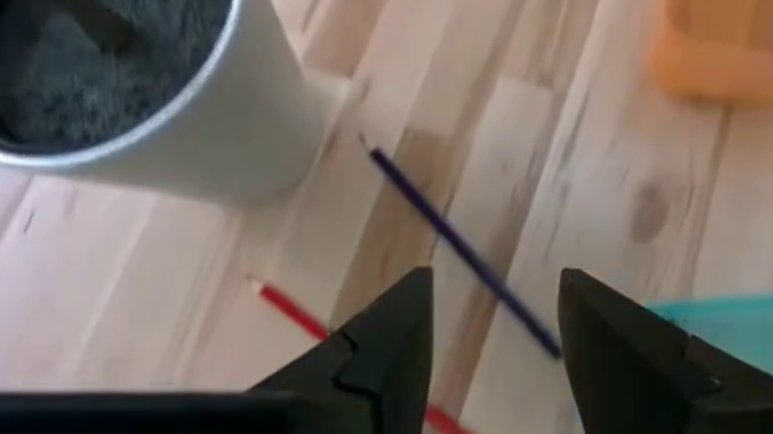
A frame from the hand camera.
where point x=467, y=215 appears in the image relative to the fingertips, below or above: above
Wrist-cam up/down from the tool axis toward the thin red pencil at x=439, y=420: down
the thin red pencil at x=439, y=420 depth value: 27.6cm
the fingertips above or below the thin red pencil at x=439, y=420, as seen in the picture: above
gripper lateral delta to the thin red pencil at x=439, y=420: left: 2.1cm
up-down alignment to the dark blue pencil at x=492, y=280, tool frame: down: 8.4cm
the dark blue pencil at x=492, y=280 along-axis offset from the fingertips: 16.1cm
